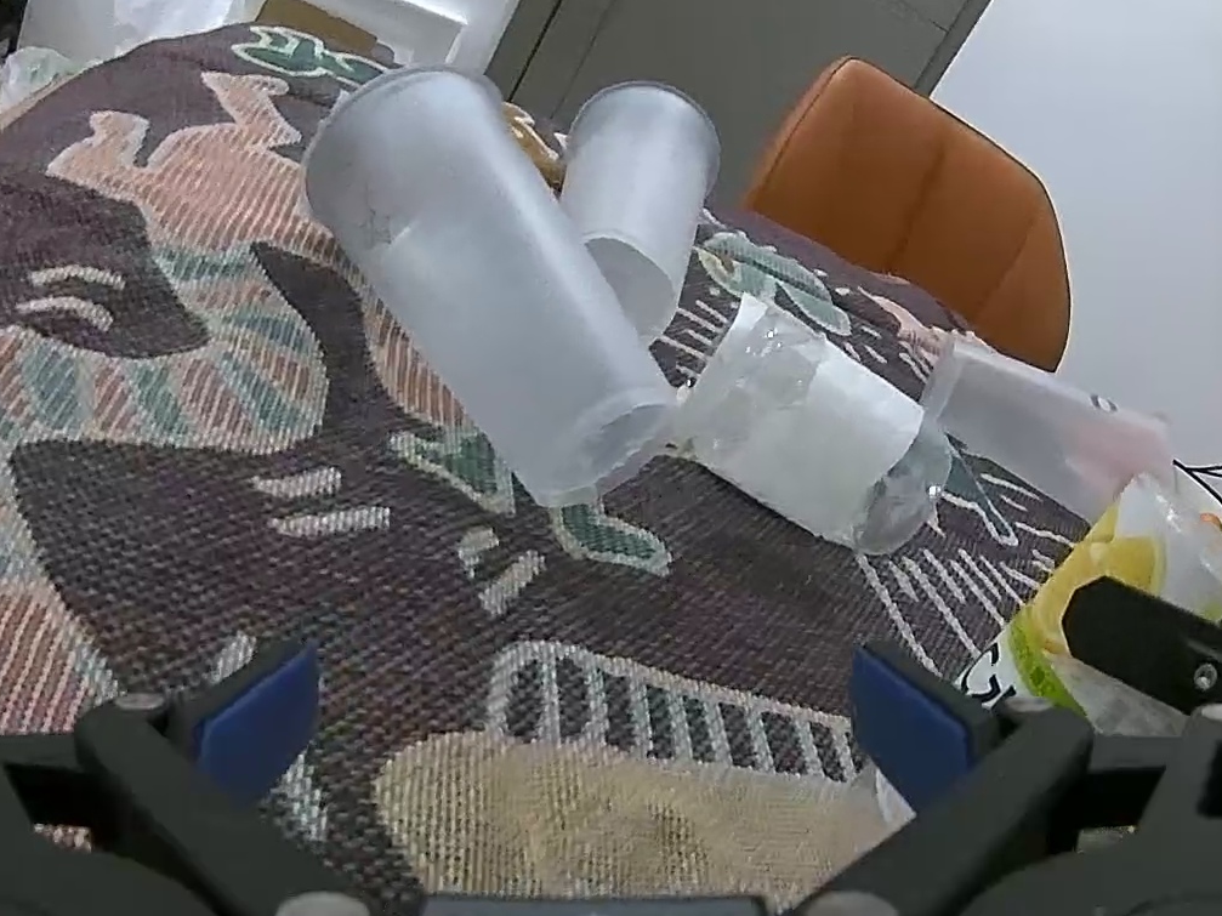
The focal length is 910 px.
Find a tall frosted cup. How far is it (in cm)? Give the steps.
Location: (419, 178)
Endpoints: (413, 343), (571, 223)
Span in the image = √((571 − 413)² + (343 − 223)²) = 198 px
Physical span ≈ 6.5 cm
Depth = focal length × physical span ÷ span in the image = 910 × 6.5 ÷ 198 = 29.9 cm
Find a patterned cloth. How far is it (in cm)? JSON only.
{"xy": [89, 420], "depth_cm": 21.6}
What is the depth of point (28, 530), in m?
0.180
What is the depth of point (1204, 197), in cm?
107.1
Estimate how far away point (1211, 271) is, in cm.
103.8
